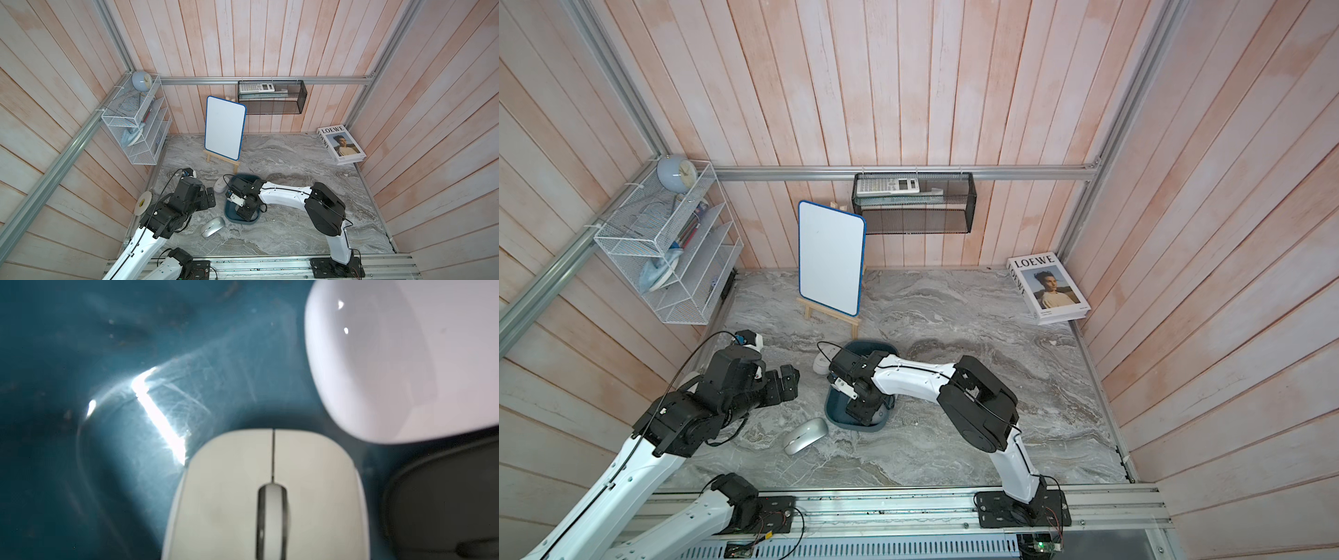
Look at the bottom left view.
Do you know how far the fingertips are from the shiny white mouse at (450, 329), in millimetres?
Around 97mm
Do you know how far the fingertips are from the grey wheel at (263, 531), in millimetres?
Around 31mm
